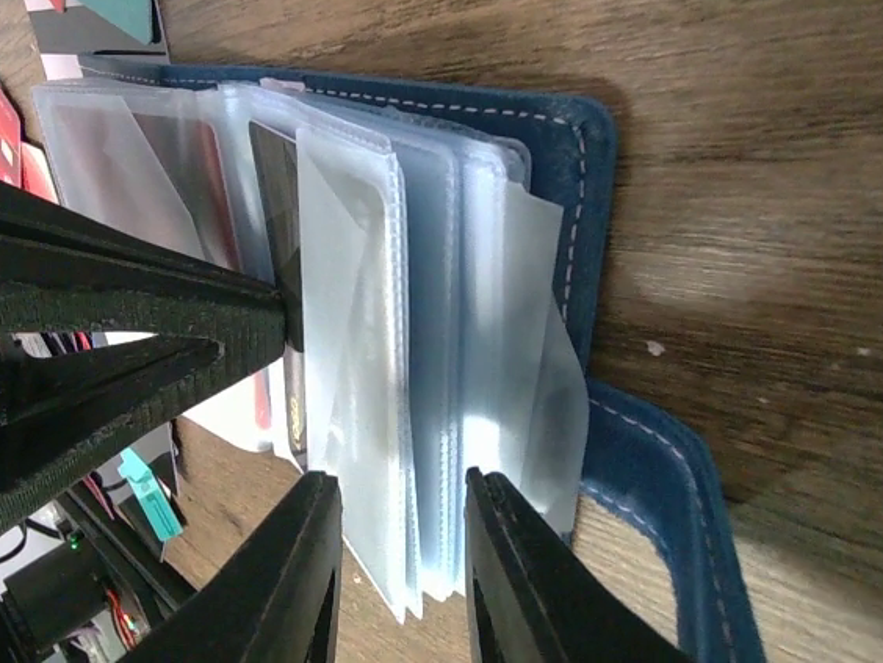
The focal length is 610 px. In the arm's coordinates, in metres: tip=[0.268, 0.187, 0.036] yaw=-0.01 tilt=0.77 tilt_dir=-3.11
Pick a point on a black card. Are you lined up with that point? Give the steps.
Black card: at (276, 157)
Going straight down, the gripper lands at: (450, 469)
Error right in the image ≈ -0.048 m
Error up in the image ≈ 0.044 m
Image right, in the arm's axes = (cos(yaw), sin(yaw)) = (cos(-0.01), sin(-0.01)) = (1.000, -0.010)
Image up, in the arm's axes = (-sin(yaw), cos(yaw)) = (0.010, 1.000)
Move = error right * image right + error up * image up = -0.048 * (1.000, -0.010) + 0.044 * (0.010, 1.000) = (-0.048, 0.044) m
New position = tip + move = (0.268, 0.187) + (-0.048, 0.044) = (0.220, 0.231) m
Length of the move = sqrt((-0.048)^2 + 0.044^2) = 0.065 m
Lined up (within 0.02 m)? 0.065 >= 0.02, so no
